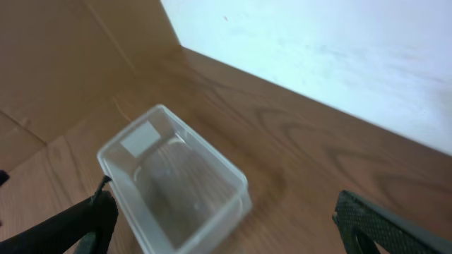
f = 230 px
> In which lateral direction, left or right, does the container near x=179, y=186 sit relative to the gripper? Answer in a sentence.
For alignment with the container near x=179, y=186, the direction of travel is left.
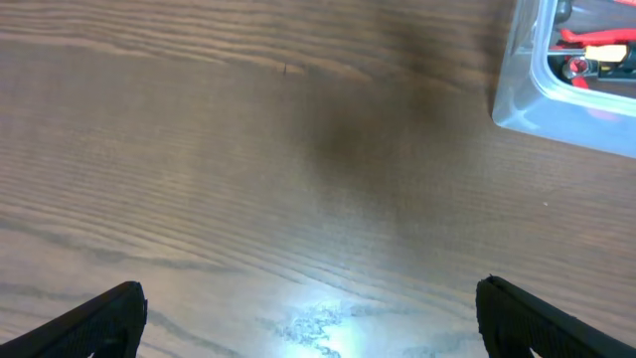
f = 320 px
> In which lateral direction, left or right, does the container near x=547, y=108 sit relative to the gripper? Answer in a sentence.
For alignment with the container near x=547, y=108, the direction of travel is right.
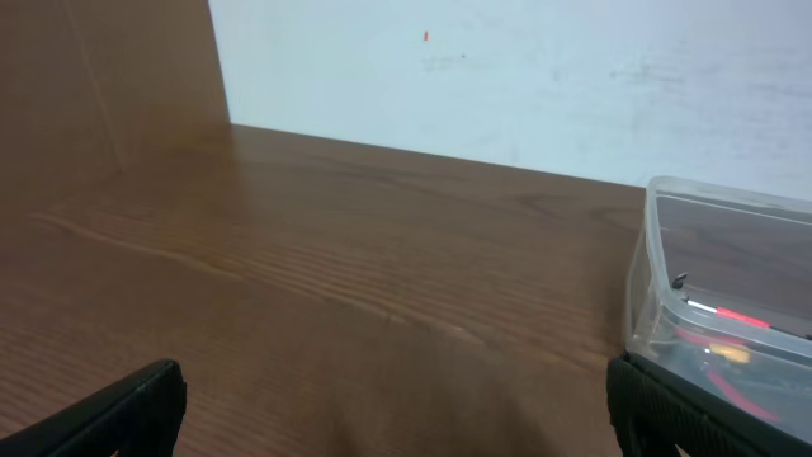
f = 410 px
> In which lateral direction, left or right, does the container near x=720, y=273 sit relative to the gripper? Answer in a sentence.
For alignment with the container near x=720, y=273, the direction of travel is right.
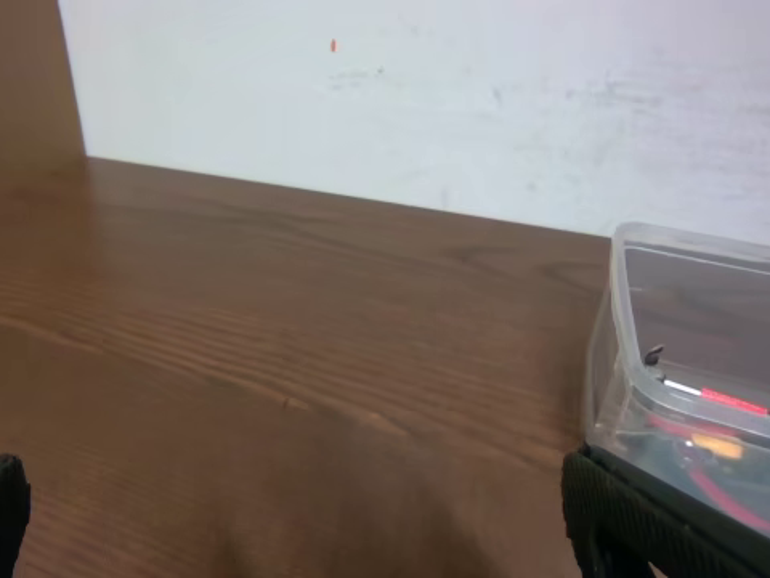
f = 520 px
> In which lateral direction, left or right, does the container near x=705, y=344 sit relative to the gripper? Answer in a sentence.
For alignment with the container near x=705, y=344, the direction of travel is right.
